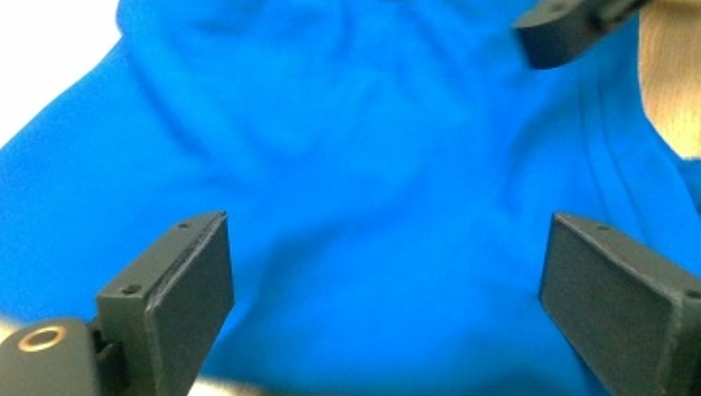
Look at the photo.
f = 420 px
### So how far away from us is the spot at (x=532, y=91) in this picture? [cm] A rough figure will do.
16

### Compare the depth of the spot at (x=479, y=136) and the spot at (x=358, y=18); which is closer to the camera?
spot at (x=479, y=136)

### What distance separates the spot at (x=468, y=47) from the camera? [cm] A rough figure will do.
18

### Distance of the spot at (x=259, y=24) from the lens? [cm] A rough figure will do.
19

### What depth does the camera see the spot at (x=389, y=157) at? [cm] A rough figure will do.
15

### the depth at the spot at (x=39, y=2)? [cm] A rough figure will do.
21

